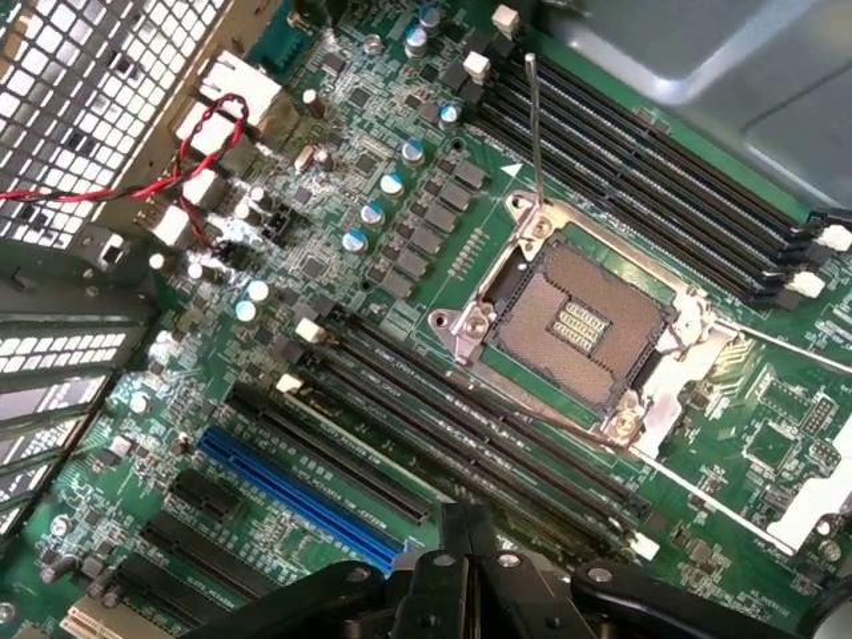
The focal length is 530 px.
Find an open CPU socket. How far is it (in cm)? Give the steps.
Location: (581, 320)
Endpoints: (516, 286), (642, 366)
Size in pixels = sqrt((642 - 516)^2 + (366 - 286)^2) = 149 px
True size ≈ 5.9 cm
Distance from the camera = focal length * true size / size in pixels = 530 * 5.9 / 149 = 21.0 cm
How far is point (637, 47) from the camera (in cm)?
19.4
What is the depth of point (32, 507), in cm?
20.9
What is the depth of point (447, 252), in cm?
20.9
